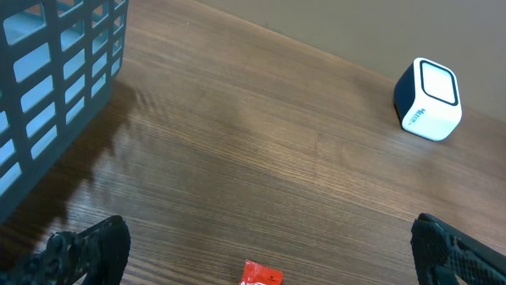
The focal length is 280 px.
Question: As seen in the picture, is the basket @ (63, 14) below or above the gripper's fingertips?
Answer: Above.

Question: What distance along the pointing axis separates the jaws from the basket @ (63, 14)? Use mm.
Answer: 101 millimetres.

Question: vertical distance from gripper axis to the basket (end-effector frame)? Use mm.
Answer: Up by 64 millimetres.

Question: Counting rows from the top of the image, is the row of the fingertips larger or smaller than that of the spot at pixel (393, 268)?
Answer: Smaller.

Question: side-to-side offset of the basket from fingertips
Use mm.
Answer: Left by 121 millimetres.

